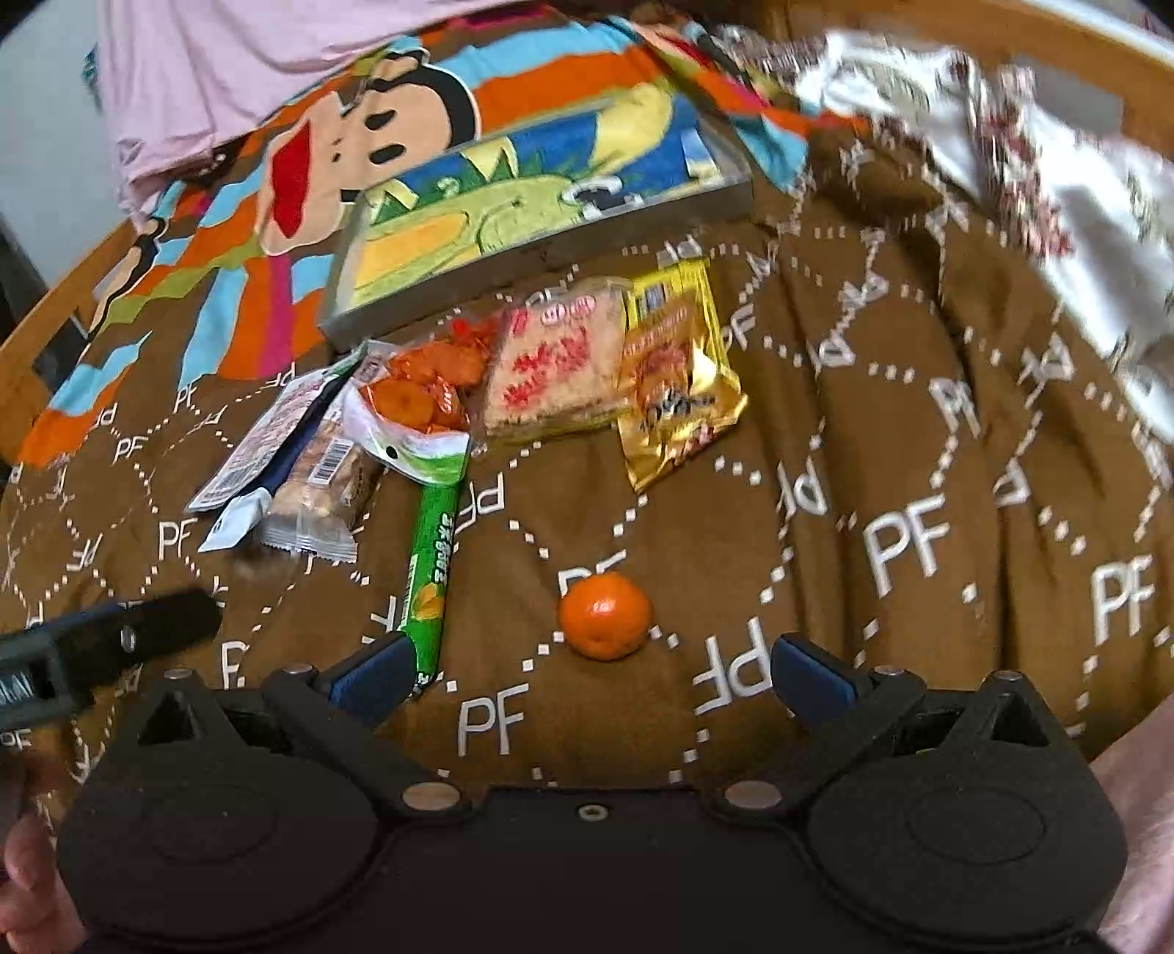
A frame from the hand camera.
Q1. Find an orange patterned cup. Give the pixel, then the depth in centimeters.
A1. no orange patterned cup in view

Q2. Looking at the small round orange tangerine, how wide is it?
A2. 3.4cm

